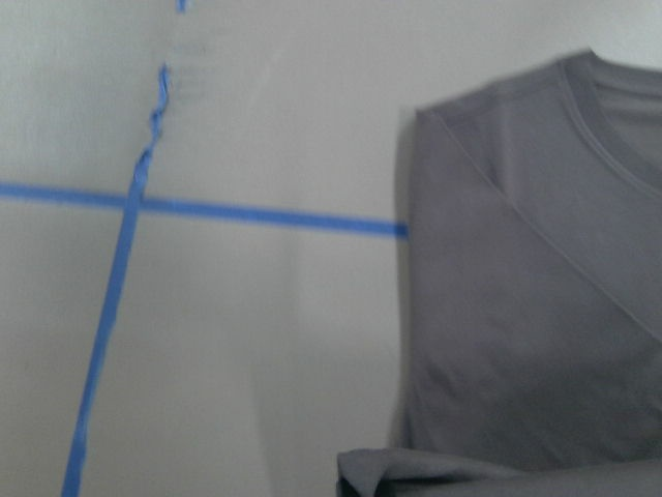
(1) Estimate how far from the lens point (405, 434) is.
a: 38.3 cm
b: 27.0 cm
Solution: b
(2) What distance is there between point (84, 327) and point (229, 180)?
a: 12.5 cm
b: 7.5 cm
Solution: a
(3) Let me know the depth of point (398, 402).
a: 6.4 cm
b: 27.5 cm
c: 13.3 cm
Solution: b
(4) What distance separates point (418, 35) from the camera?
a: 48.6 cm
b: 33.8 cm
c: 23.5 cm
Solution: b
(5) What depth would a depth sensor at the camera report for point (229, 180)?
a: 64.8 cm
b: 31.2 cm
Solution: b
